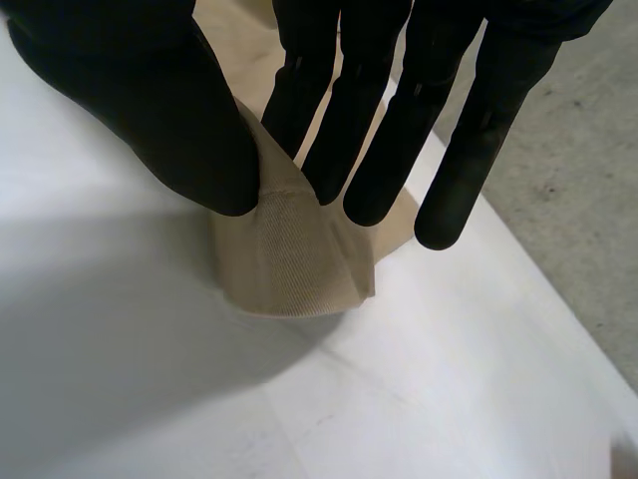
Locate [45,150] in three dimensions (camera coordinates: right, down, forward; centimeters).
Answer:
(-9.8, -3.1, 14.1)

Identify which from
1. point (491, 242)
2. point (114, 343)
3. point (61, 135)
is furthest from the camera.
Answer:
point (491, 242)

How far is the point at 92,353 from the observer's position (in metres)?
0.114

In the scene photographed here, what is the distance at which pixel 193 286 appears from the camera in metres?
0.149

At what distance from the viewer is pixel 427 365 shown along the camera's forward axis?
221 millimetres

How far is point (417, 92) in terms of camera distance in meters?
0.126

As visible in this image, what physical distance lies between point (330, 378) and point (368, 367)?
2.7 cm

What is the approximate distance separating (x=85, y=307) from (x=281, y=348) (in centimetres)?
7.3

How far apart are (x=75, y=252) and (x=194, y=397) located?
61mm

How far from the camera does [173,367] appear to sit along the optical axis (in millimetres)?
126

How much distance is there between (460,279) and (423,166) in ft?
0.720

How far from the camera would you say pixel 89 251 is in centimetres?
13.0

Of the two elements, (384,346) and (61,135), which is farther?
(384,346)

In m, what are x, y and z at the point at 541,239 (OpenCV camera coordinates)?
(0.328, 0.005, 0.565)

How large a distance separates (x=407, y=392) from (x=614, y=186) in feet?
1.596

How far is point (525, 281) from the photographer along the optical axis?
473 millimetres

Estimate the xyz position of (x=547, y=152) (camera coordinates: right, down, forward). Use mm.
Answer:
(327, -118, 549)

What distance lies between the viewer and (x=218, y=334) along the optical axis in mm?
144

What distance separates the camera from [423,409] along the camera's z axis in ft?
0.647

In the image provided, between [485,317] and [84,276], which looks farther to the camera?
[485,317]

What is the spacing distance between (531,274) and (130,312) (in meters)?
0.518

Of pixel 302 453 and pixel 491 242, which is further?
pixel 491 242

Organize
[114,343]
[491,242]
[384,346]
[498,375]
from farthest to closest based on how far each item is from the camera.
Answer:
[491,242], [498,375], [384,346], [114,343]
